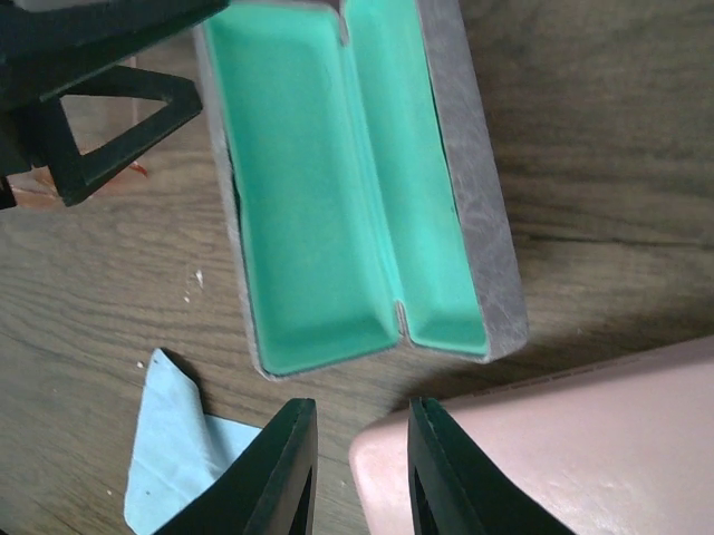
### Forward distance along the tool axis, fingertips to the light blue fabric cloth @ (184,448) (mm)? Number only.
129

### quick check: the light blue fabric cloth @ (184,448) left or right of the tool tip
left

